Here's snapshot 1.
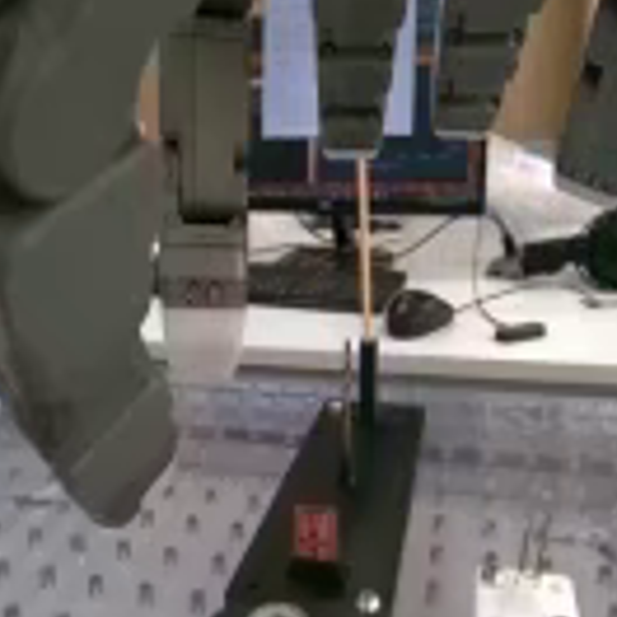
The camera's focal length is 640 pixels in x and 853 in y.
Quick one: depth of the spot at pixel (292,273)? Roughly 106.6 cm.
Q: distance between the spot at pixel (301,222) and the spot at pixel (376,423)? Roughly 110.0 cm.
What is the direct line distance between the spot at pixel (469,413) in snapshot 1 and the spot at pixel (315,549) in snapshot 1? Roughly 19.2 cm.
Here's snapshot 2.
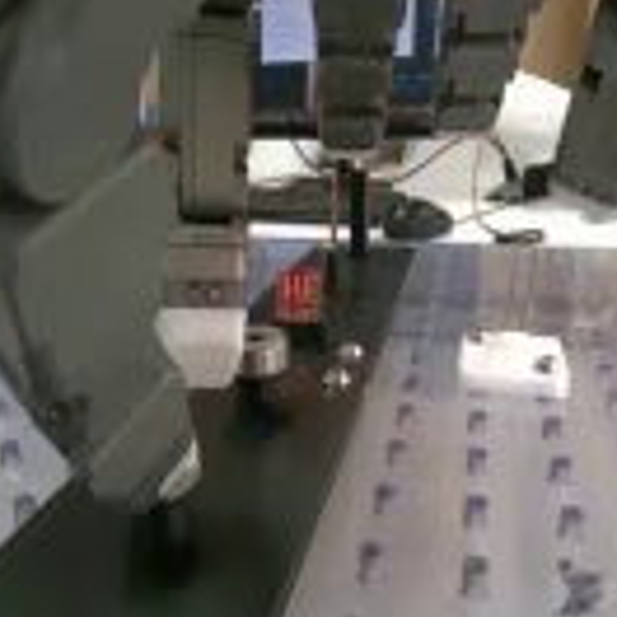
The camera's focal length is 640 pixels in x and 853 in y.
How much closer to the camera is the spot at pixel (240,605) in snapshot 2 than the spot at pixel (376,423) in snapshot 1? 26.9 cm.
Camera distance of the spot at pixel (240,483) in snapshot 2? Roughly 16.9 cm.
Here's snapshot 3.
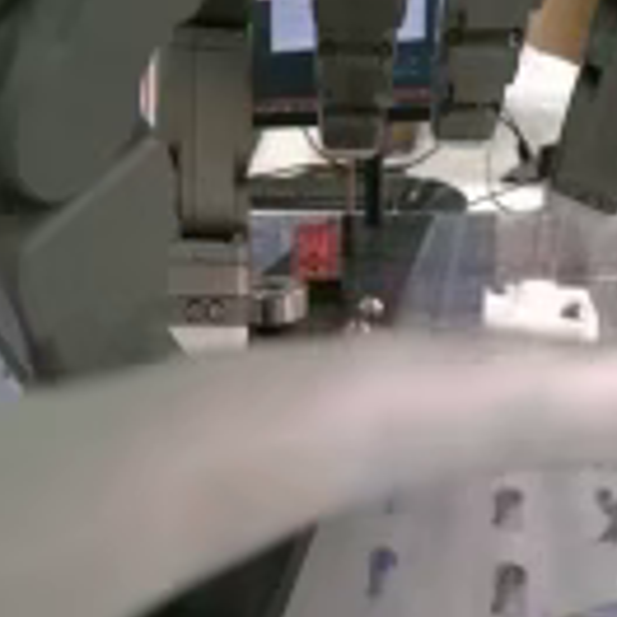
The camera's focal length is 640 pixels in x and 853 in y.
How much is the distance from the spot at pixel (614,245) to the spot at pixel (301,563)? Roughly 28.0 cm.
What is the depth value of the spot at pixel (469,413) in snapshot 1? Roughly 42.5 cm.
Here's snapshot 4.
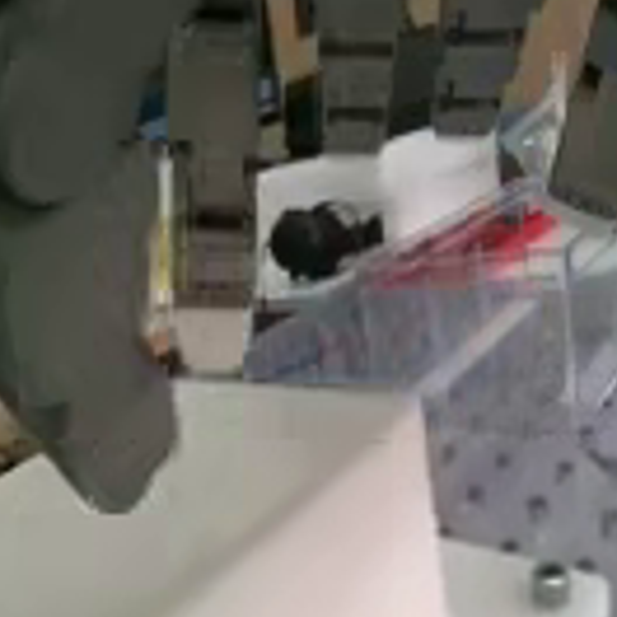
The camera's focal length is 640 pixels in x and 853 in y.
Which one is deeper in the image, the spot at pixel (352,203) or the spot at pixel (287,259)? The spot at pixel (352,203).
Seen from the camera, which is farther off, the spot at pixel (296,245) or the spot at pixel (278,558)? The spot at pixel (296,245).
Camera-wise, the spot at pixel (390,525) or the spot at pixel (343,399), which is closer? The spot at pixel (390,525).
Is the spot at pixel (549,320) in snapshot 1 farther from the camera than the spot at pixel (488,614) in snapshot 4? Yes.
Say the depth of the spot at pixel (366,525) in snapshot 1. Roughly 29.8 cm.
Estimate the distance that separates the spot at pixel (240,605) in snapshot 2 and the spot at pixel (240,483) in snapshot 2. Roughly 4.1 cm.
